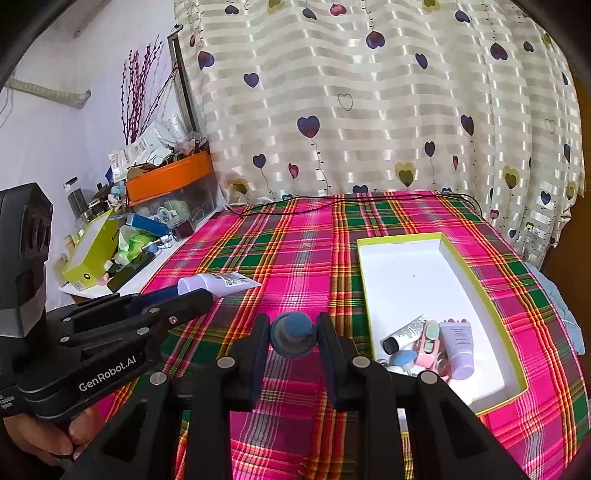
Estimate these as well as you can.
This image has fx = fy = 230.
Between the yellow-rimmed white tray at pixel column 477, row 288 and the plaid tablecloth at pixel column 296, row 259, what's closest to the camera?
Answer:
The yellow-rimmed white tray
Between the point at column 455, row 161 and the point at column 346, row 259, what's closest to the camera?
Answer:
The point at column 346, row 259
Between the point at column 428, row 178 and the point at column 284, row 256, what's closest to the camera?
Answer:
The point at column 284, row 256
Between the point at column 441, row 96 and the point at column 255, row 309, what's closest to the camera?
Answer:
The point at column 255, row 309
Tell me the distance from the viewpoint to the point at column 161, row 260. Use centimetres. Don't use digits.
Answer:
Fifty-two centimetres
